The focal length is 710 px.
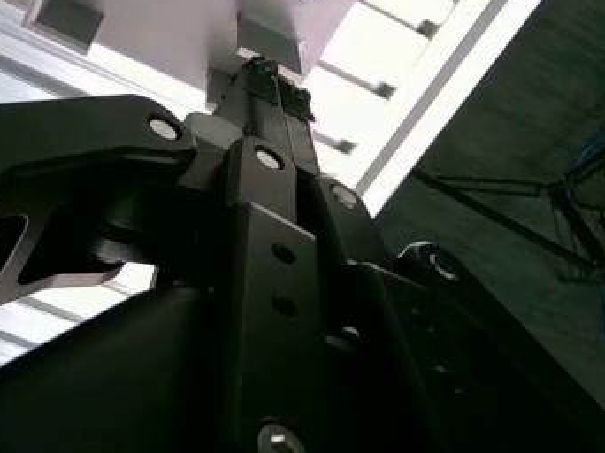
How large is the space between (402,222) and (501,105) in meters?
0.304

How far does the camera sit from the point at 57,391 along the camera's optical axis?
66 millimetres

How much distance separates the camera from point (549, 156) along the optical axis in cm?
143.0

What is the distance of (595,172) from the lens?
4.516 ft

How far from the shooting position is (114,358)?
0.240 ft

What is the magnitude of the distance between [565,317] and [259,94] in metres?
1.650

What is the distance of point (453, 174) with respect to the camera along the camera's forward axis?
1431 millimetres

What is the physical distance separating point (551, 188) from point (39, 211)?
130.7 cm

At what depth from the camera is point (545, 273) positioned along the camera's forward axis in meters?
1.592

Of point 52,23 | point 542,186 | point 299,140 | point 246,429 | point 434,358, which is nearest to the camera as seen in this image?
point 246,429

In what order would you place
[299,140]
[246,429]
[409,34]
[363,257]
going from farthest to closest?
[409,34], [299,140], [363,257], [246,429]

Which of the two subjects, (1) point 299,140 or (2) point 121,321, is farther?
(1) point 299,140

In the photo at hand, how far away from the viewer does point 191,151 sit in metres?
0.112

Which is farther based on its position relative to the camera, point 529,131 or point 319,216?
point 529,131

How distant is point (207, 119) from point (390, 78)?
0.259 metres

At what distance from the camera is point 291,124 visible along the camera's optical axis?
15.0 centimetres

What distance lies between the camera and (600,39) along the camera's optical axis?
1.288 meters

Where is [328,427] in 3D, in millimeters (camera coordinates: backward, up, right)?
(-73, -20, 2)

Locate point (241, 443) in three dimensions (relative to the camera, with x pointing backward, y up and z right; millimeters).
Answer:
(-65, -19, -6)

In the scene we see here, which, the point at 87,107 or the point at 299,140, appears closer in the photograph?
the point at 87,107

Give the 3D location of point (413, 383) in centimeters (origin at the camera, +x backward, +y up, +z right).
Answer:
(-8.5, -1.8, 1.2)

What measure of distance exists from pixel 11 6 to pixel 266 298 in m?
0.314
